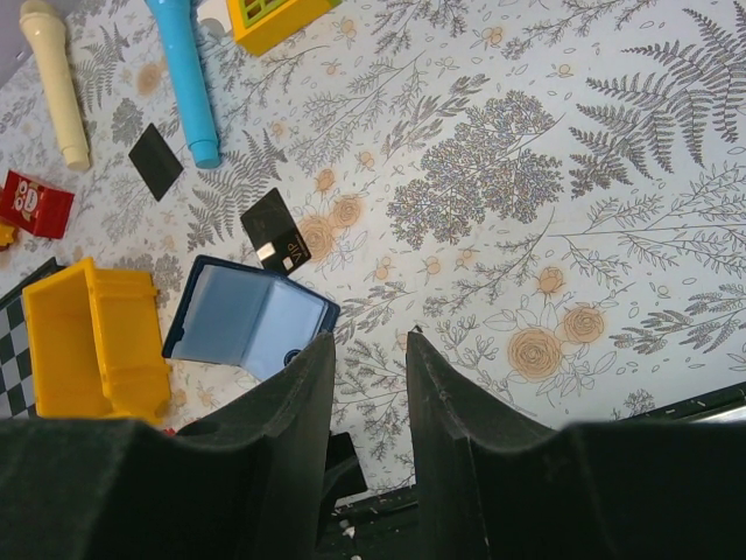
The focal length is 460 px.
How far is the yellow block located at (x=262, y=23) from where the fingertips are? 40.4 centimeters
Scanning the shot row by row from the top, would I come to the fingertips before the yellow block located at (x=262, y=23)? no
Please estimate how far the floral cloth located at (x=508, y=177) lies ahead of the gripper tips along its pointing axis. 21.6 centimeters
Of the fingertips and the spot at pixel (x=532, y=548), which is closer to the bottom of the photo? the spot at pixel (x=532, y=548)
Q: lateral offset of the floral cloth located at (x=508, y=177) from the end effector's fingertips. right by 10.7 centimeters
